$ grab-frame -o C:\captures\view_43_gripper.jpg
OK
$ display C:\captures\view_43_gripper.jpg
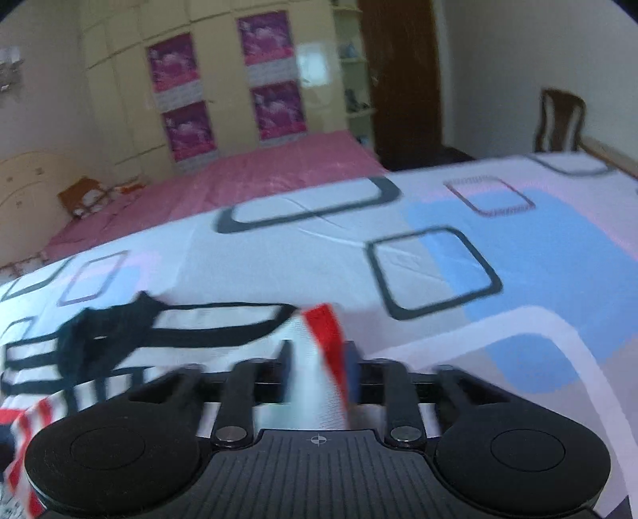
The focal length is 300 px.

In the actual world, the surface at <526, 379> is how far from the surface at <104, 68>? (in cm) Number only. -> 282.2
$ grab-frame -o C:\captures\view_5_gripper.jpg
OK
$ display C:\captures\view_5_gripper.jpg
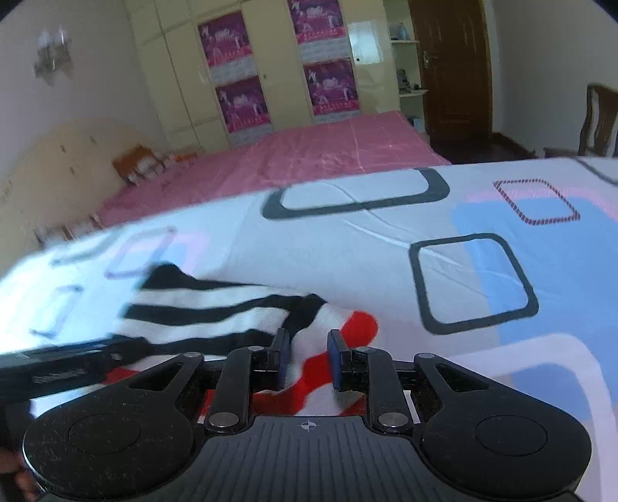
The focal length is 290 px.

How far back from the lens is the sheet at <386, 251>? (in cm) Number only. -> 27.5
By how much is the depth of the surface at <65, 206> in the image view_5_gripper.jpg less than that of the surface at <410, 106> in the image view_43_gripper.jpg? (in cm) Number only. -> 141.8
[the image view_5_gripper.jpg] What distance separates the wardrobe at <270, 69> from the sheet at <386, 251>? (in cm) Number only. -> 222.7
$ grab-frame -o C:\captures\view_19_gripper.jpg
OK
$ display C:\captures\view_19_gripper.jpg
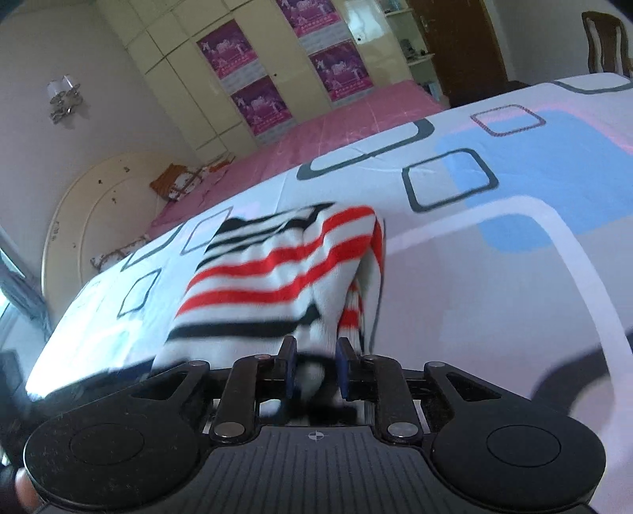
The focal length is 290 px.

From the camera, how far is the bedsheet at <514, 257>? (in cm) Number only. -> 20.0
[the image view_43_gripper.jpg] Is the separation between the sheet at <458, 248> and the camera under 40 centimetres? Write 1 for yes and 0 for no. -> 1
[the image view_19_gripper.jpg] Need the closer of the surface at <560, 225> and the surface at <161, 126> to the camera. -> surface at <560, 225>
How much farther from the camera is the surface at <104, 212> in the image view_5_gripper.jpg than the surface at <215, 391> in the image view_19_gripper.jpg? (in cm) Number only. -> 123.7
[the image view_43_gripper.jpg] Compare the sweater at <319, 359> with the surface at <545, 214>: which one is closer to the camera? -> sweater at <319, 359>
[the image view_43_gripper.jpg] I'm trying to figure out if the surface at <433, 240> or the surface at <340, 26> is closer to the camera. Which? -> surface at <433, 240>
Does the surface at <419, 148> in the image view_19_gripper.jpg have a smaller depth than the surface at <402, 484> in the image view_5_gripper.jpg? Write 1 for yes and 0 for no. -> 0
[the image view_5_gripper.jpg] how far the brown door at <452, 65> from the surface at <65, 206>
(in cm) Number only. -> 326.4
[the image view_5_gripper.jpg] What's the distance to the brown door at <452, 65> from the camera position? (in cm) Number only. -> 202.0
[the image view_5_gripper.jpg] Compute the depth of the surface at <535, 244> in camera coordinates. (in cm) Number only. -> 22.9
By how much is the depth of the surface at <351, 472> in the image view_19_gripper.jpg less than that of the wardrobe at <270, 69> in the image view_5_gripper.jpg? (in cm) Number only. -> 181.1
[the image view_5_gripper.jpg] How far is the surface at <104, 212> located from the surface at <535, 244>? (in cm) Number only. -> 180.7
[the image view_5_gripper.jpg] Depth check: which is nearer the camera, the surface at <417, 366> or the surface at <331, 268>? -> surface at <417, 366>
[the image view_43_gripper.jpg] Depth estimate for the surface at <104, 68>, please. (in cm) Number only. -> 143.8
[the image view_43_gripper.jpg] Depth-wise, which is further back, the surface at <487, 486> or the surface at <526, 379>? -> surface at <526, 379>
